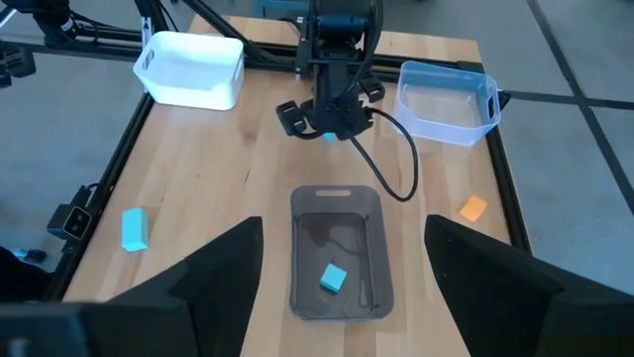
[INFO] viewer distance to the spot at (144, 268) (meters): 0.51
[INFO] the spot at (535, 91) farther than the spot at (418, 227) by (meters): 1.43
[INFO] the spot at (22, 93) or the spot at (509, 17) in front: spot at (22, 93)
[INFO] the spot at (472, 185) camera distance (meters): 0.62
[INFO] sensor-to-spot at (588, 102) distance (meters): 1.97
